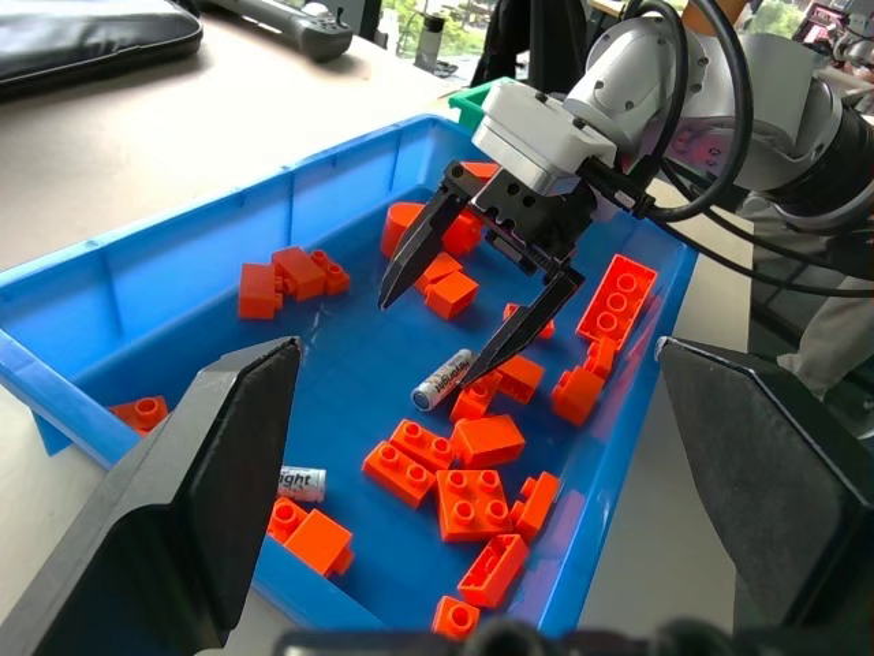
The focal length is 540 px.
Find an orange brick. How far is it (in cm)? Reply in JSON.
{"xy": [389, 468], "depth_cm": 22.9}
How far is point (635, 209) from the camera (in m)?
0.23
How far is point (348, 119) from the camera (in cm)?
51.1
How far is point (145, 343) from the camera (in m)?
0.25
